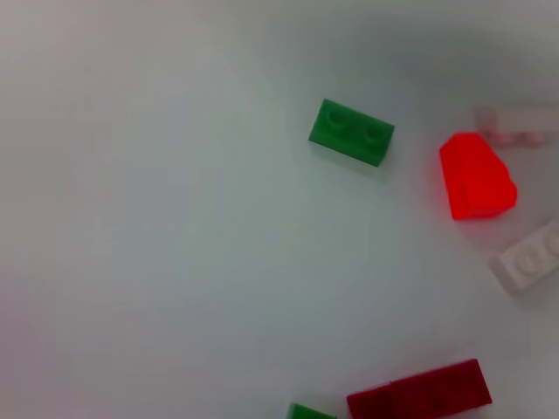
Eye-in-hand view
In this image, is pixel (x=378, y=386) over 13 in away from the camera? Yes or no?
no
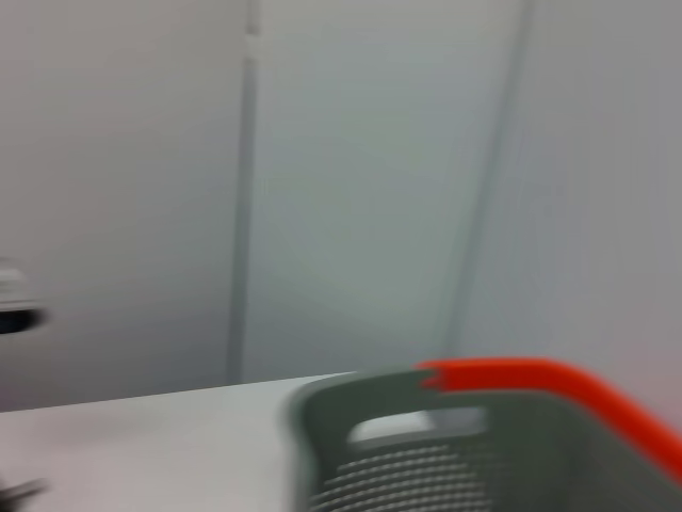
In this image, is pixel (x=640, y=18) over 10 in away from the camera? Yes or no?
yes
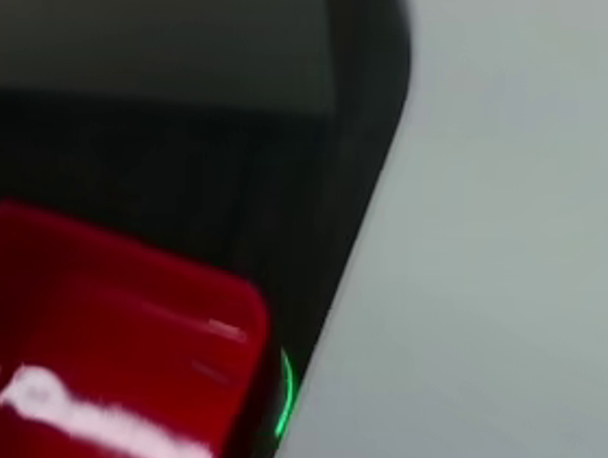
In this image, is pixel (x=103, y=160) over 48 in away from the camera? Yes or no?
no
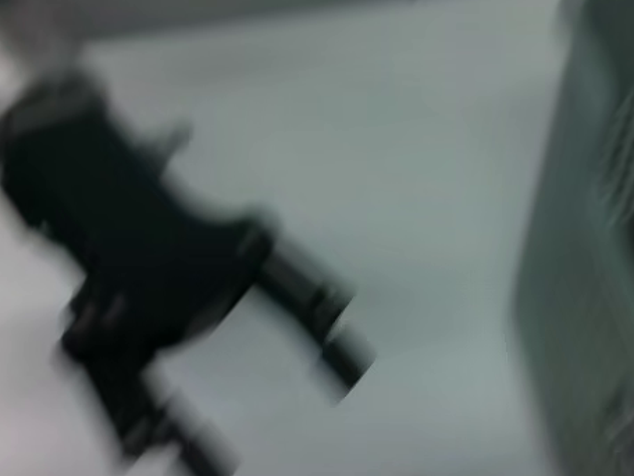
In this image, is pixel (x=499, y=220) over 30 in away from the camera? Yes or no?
no
